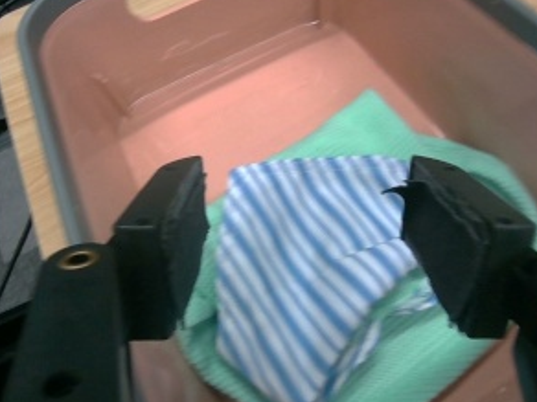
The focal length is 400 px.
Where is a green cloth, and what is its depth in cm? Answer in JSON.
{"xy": [425, 353], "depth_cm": 17.8}
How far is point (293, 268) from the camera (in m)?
0.179
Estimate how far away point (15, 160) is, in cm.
107.2
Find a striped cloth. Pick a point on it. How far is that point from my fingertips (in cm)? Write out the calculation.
Where the fingertips would meet: at (313, 200), depth ≈ 11.2 cm
Striped cloth: at (313, 257), depth ≈ 18.0 cm
Ahead = object depth - fingertip depth = 18.0 - 11.2 = 6.8 cm
Right of the fingertips ≈ 0.6 cm
Down from the fingertips ≈ 2.7 cm
Straight-line distance = sqrt(ahead^2 + right^2 + down^2) = sqrt(6.8^2 + 0.6^2 + 2.7^2) = 7.3 cm
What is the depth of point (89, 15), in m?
0.218
